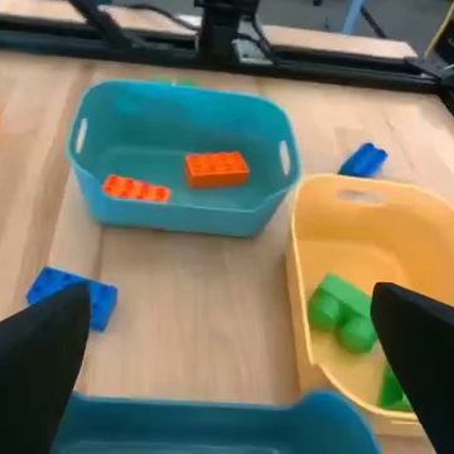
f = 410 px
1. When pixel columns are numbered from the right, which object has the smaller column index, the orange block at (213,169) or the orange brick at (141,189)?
the orange block
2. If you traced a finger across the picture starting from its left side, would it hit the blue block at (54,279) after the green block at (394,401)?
no
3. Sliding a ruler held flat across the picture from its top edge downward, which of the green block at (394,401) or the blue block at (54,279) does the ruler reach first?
the blue block
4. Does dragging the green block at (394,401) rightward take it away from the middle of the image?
yes
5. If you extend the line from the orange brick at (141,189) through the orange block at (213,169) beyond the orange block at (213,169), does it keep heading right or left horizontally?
right
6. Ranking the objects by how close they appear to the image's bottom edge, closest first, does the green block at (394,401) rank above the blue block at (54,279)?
yes
